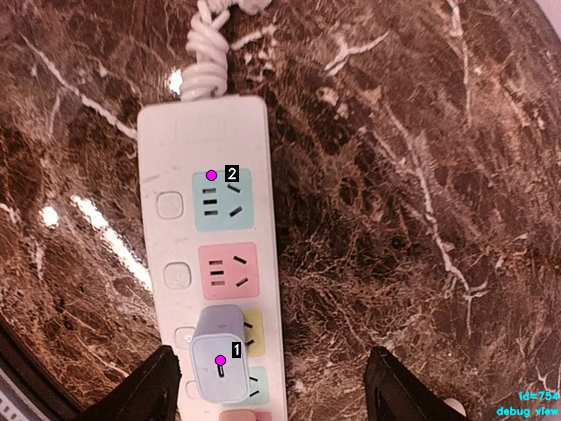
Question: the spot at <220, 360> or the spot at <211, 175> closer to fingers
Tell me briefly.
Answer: The spot at <220, 360> is nearer.

